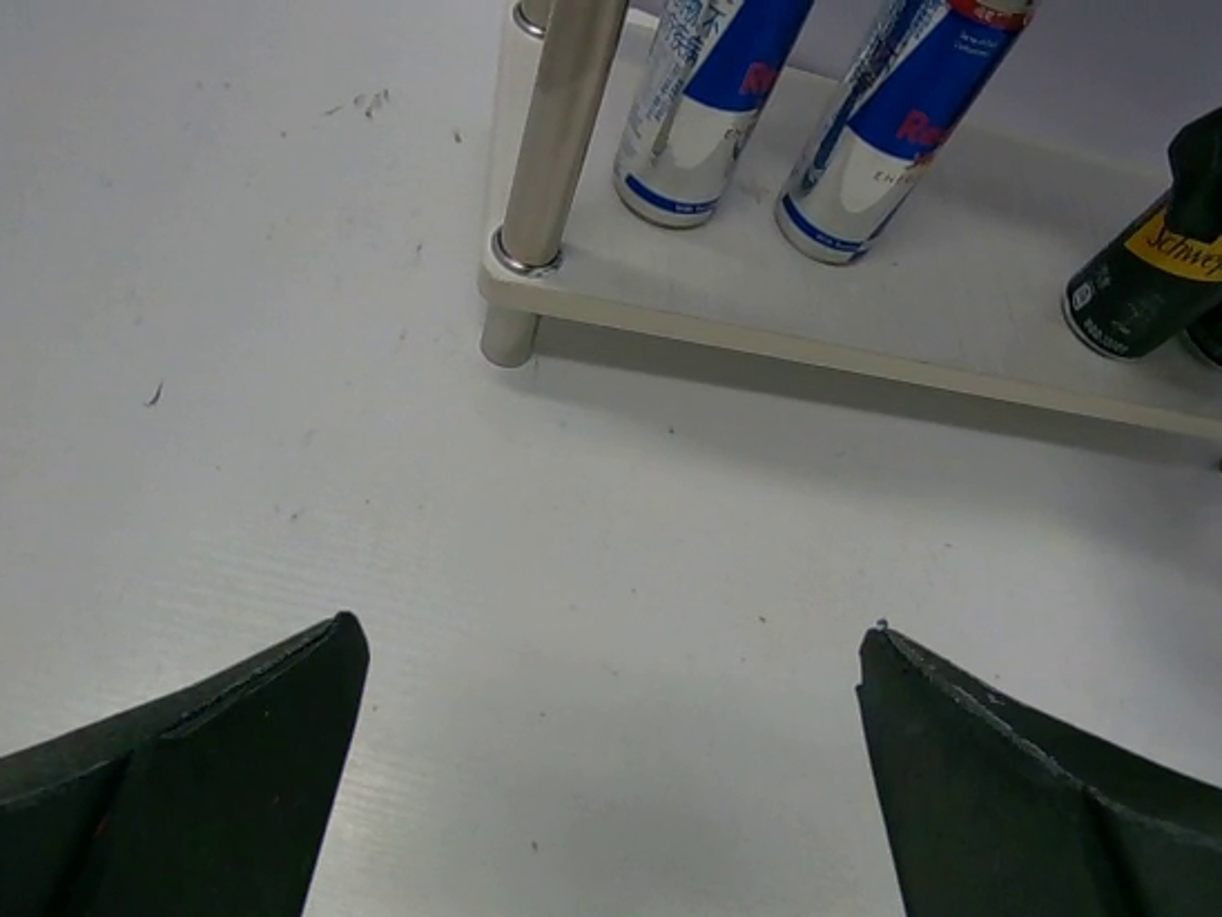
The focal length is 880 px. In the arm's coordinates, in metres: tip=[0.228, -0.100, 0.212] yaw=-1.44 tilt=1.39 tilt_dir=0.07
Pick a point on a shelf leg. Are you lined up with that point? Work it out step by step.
Shelf leg: at (580, 45)
Spot straight below the gripper: (453, 837)
Offset right in the image: about -0.006 m, after correcting for the viewing angle (in raw pixels, the point is right of the landing spot)
Offset up in the image: about 0.221 m
Image right, in the arm's axes = (cos(yaw), sin(yaw)) = (cos(-1.44), sin(-1.44)) = (0.130, -0.991)
Image up, in the arm's axes = (-sin(yaw), cos(yaw)) = (0.991, 0.130)
Move = offset right * image right + offset up * image up = -0.006 * (0.130, -0.991) + 0.221 * (0.991, 0.130) = (0.218, 0.035) m
Goal = tip + move = (0.228, -0.100) + (0.218, 0.035) = (0.446, -0.065) m
Length of the move = sqrt(0.218^2 + 0.035^2) = 0.221 m
Lined up (within 0.02 m)? 0.221 >= 0.02, so no
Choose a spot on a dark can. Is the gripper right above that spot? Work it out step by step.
Dark can: at (1153, 280)
Spot straight below the gripper: (453, 837)
Offset right in the image: about 0.281 m
Offset up in the image: about 0.248 m
Image right, in the arm's axes = (cos(yaw), sin(yaw)) = (cos(-1.44), sin(-1.44)) = (0.130, -0.991)
Image up, in the arm's axes = (-sin(yaw), cos(yaw)) = (0.991, 0.130)
Move = offset right * image right + offset up * image up = 0.281 * (0.130, -0.991) + 0.248 * (0.991, 0.130) = (0.282, -0.246) m
Goal = tip + move = (0.228, -0.100) + (0.282, -0.246) = (0.510, -0.346) m
Length of the move = sqrt(0.282^2 + (-0.246)^2) = 0.374 m
Lined up (within 0.02 m)? 0.374 >= 0.02, so no
